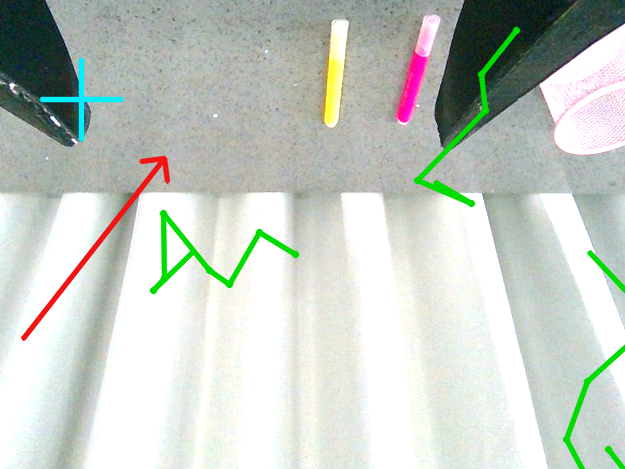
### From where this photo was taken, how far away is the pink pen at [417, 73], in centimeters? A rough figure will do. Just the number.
44

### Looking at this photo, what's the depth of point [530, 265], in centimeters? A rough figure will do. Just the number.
65

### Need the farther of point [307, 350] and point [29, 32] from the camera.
point [307, 350]

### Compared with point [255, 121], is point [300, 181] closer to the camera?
No.

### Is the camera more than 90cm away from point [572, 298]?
No.

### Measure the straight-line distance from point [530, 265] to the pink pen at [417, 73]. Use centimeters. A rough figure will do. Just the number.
37

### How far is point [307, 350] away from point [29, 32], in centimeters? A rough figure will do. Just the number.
54

